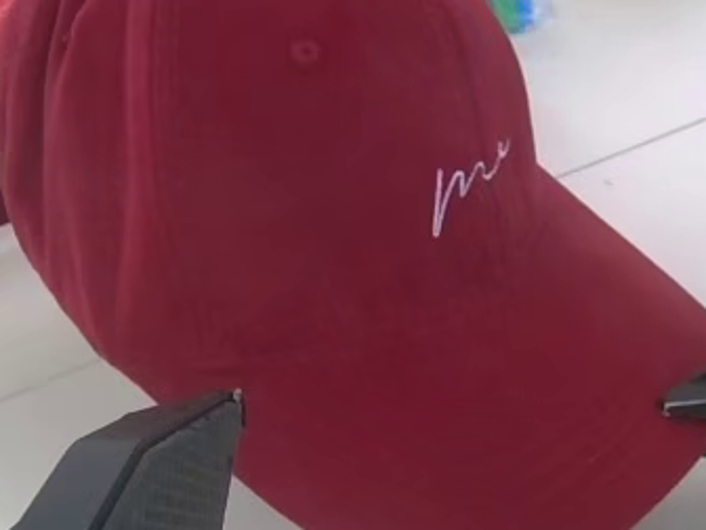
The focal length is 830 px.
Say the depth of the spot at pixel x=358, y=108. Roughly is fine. 21 centimeters
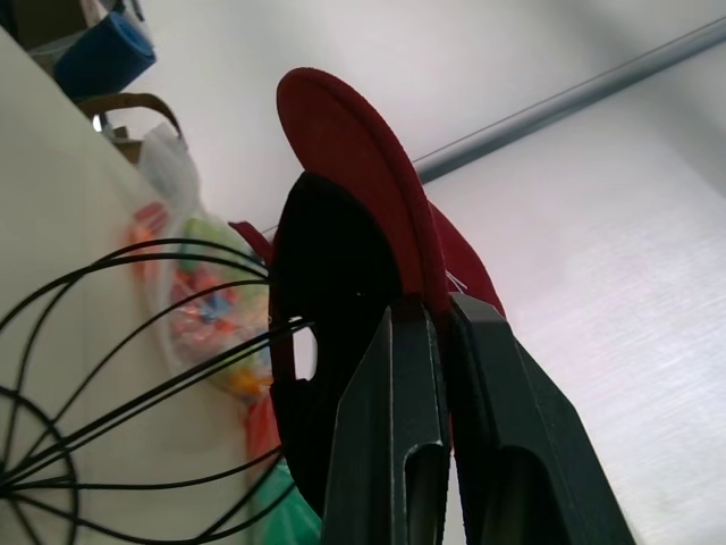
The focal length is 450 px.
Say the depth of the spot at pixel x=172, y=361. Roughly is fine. 45 centimeters
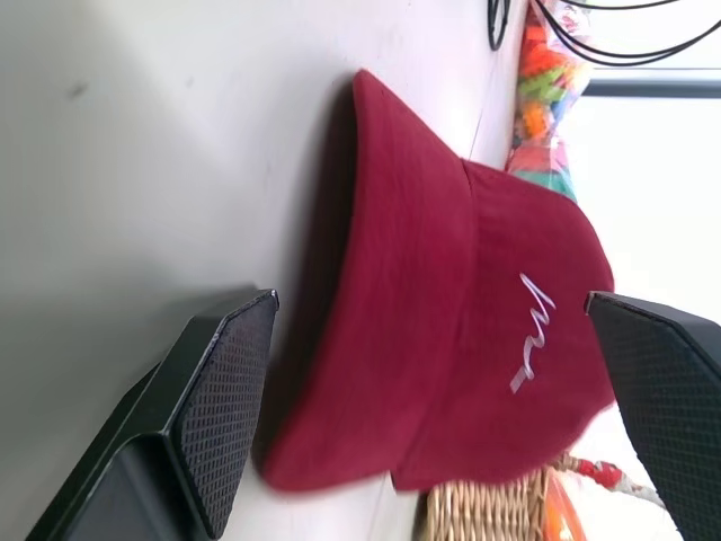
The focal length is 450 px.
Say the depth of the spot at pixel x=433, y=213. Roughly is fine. 13 centimeters
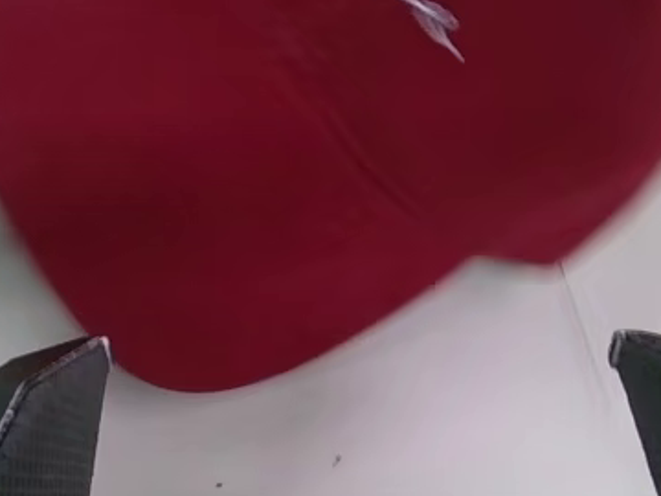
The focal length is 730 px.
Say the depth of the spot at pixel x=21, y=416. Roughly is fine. 7 centimeters
